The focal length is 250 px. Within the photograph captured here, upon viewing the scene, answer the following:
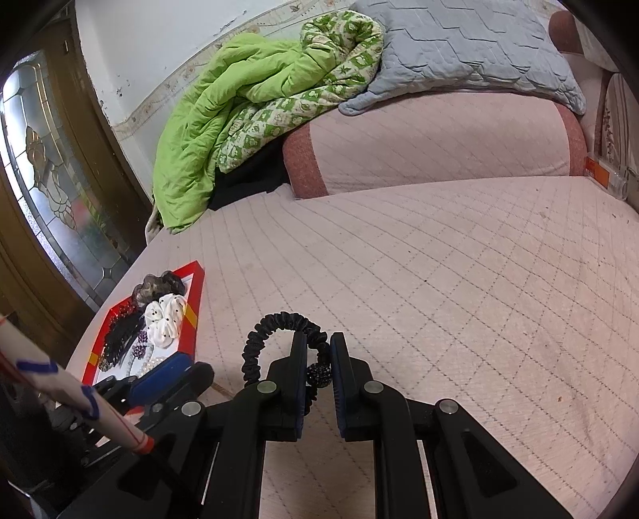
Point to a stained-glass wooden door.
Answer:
(52, 192)

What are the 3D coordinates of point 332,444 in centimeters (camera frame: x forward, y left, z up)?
(16.1, -1.4, -13.5)

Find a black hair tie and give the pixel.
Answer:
(276, 327)

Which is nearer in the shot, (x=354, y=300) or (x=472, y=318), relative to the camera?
(x=472, y=318)

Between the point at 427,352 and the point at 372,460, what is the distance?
0.105m

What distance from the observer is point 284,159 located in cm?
55.8

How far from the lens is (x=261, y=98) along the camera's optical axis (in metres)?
0.484

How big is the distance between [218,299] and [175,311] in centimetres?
7.1

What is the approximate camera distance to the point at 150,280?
313 mm

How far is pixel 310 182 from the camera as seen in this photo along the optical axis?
539 mm

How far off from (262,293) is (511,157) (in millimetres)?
557

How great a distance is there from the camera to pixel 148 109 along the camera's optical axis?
72.3 cm

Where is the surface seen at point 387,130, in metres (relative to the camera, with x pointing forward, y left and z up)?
(0.422, -0.146, 0.295)

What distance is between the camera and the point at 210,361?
264 millimetres

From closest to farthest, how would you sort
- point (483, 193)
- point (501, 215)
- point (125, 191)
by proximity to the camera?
point (501, 215) < point (483, 193) < point (125, 191)

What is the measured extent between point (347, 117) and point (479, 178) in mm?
312

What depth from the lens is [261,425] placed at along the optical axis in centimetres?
6.5

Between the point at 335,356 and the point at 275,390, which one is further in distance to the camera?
the point at 335,356

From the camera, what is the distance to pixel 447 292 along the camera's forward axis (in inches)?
9.18
